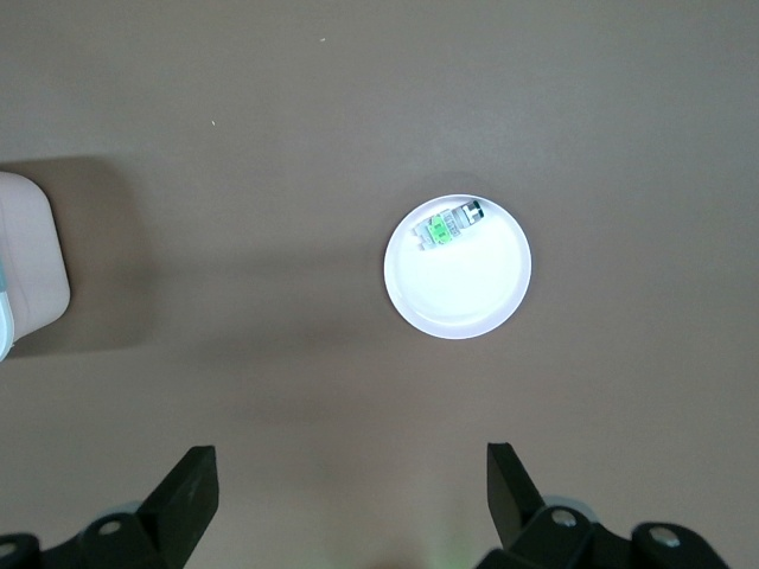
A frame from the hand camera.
To be in the horizontal centre of the wrist-camera image, the white box at (29, 268) would need to be nudged to the right.
To place the pale pink plate at (463, 295) at the white box at (29, 268), the robot would have to move it horizontally to the left in the image.
Since the white box at (29, 268) won't move, the small green-and-grey component must go to the left in the image to meet it.
